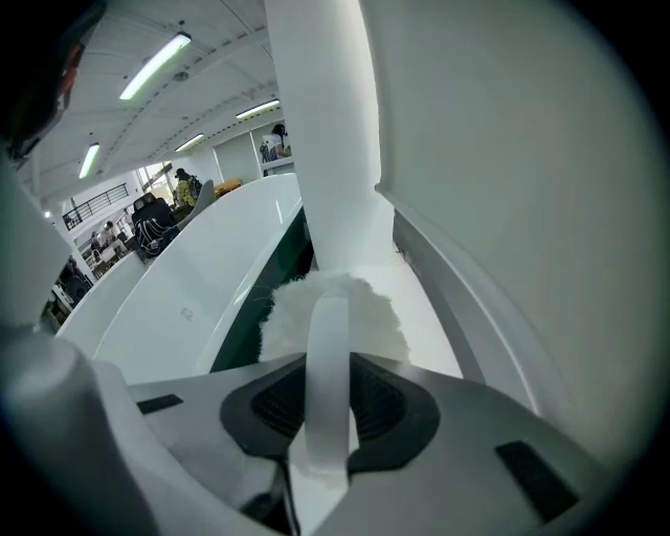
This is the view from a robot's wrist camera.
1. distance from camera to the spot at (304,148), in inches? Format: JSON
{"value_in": 9.9}
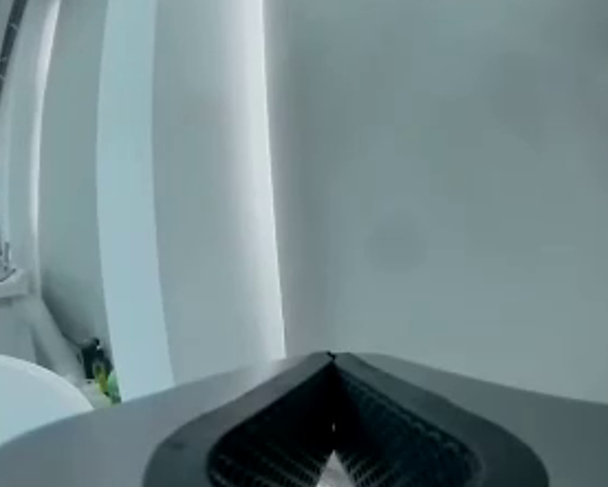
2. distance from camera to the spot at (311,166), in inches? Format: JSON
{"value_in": 16.6}
